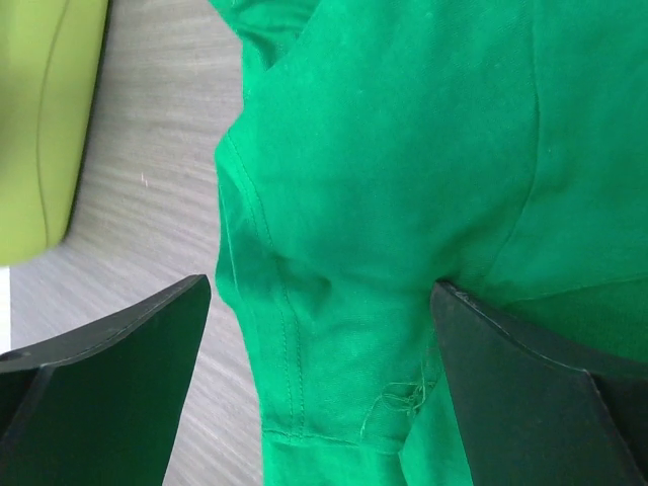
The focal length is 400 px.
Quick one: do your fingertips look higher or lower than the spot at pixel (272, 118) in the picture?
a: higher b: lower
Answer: b
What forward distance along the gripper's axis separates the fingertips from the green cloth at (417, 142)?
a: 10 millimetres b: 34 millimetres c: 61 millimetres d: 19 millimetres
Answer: b
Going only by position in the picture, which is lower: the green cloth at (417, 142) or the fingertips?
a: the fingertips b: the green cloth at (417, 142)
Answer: a
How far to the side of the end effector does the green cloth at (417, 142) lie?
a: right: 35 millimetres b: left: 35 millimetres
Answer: a
